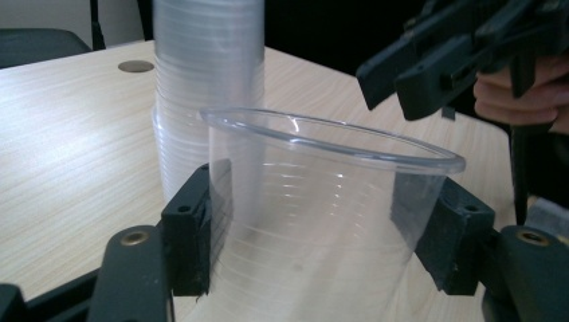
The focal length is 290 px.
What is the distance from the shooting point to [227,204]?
0.226 feet

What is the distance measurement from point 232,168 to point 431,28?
16.4 centimetres

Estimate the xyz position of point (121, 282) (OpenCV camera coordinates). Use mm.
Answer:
(-29, 22, 52)

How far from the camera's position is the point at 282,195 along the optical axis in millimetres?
62

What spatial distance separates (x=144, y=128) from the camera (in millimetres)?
315

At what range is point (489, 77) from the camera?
0.653 ft

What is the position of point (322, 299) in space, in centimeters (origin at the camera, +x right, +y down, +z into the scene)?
(0.9, 3.3, 6.9)

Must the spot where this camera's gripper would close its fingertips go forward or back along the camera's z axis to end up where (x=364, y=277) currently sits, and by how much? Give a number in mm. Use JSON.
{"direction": "back", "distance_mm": 45}

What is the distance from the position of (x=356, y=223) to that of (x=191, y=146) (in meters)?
0.12

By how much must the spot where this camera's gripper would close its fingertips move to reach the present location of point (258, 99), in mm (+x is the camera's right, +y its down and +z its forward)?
(-25, -43, 55)

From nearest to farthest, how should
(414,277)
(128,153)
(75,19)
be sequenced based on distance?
(414,277) → (128,153) → (75,19)

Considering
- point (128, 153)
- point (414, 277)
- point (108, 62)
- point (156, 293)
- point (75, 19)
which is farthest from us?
point (75, 19)

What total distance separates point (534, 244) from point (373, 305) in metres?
0.04

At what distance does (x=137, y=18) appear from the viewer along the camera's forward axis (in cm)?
165.9

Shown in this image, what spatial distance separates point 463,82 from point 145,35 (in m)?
1.55

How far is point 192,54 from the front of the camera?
13.7 cm

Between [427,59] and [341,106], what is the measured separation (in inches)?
11.91

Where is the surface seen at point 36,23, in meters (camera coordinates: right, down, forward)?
(-1.031, -0.573, 1.204)

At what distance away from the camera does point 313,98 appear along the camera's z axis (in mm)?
436

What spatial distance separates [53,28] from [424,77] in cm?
148.2

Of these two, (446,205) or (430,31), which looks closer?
(446,205)

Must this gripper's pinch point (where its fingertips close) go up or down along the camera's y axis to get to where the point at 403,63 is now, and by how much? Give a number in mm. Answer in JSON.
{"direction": "up", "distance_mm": 62}

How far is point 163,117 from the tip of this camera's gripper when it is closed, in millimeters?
97

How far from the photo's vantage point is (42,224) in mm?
207

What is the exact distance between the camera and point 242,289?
0.07 metres

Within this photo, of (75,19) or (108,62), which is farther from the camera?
(75,19)
